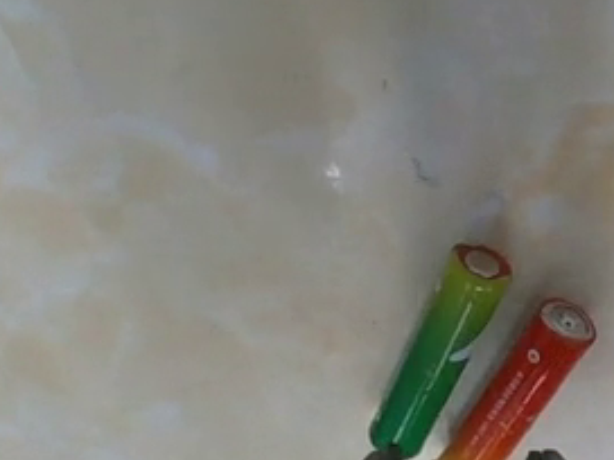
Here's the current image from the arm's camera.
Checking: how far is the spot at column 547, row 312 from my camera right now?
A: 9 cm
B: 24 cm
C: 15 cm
C
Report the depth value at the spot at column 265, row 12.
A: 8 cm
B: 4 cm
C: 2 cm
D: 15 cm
D
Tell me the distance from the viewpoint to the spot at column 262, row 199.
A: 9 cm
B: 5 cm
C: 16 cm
C
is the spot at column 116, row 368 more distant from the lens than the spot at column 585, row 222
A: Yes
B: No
A
